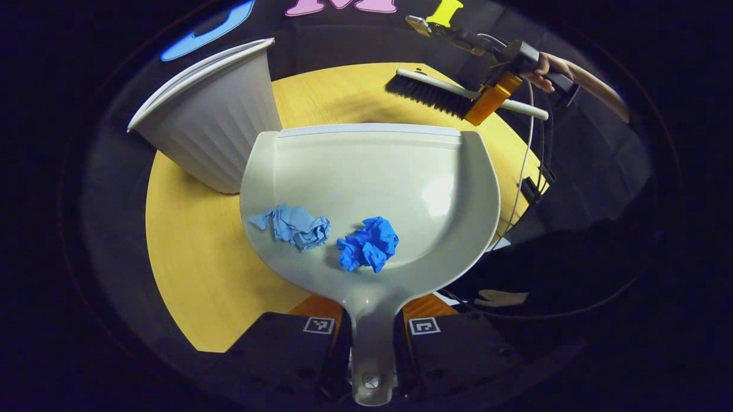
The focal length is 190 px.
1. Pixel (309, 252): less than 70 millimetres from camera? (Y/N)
N
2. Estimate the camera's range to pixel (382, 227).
134 millimetres
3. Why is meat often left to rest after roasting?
Resting helps the meat keep its juices when it is cut.
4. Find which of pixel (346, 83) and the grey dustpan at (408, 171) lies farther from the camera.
Pixel (346, 83)
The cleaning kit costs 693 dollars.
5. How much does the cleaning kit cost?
693 dollars
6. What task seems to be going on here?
Cleaning up rubbish
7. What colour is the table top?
Yellow, like light wood
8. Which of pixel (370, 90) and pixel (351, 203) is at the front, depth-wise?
Pixel (351, 203)
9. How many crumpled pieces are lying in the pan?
There are two crumpled pieces in the pan.
